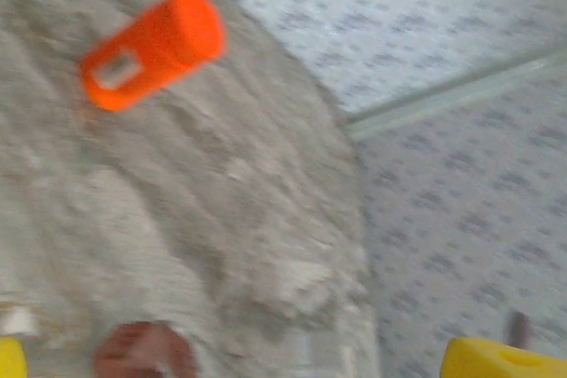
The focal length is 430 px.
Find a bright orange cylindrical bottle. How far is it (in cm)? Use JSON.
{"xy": [179, 35], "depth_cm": 27.3}
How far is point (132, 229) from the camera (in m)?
0.341
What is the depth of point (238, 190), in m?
0.471
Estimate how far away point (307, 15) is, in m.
0.608
